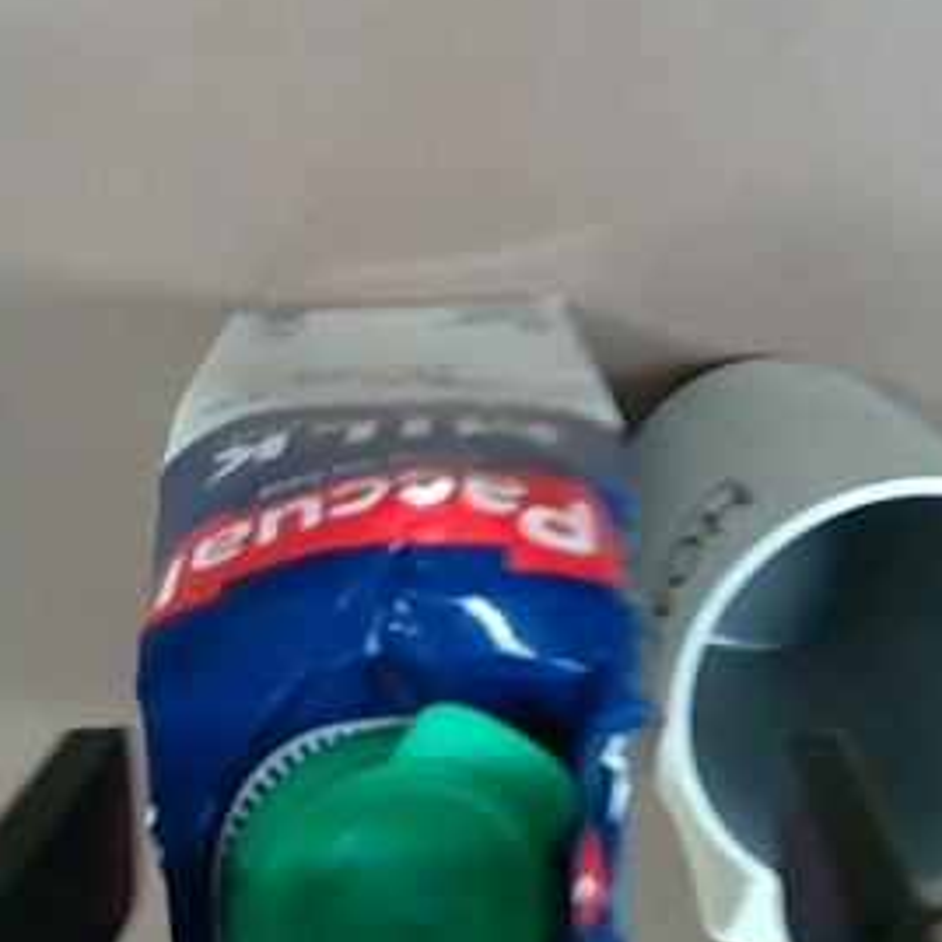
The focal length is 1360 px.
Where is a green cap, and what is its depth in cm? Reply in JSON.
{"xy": [383, 884], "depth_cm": 13.7}
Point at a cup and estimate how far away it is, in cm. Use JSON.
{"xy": [845, 572], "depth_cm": 31.8}
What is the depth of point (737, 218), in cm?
30.7
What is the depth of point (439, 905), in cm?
13.8
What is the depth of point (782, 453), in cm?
25.3
